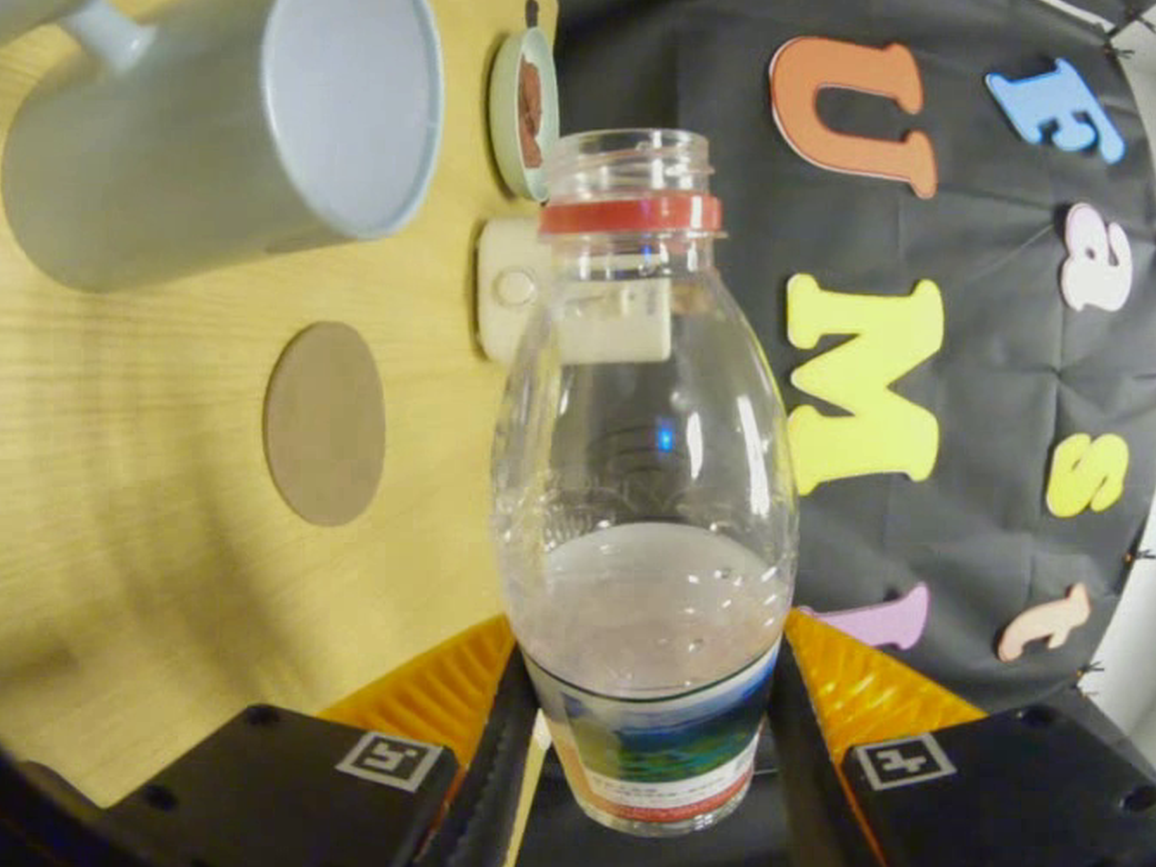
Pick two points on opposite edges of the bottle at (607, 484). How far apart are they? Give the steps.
True size ≈ 5.4 cm
Opposite edges: (495, 489), (794, 478)
Size in the image = sqrt((794 - 495)^2 + (489 - 478)^2) = 299 px
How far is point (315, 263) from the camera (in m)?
0.249
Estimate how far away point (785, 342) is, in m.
0.782
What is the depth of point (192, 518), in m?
0.155
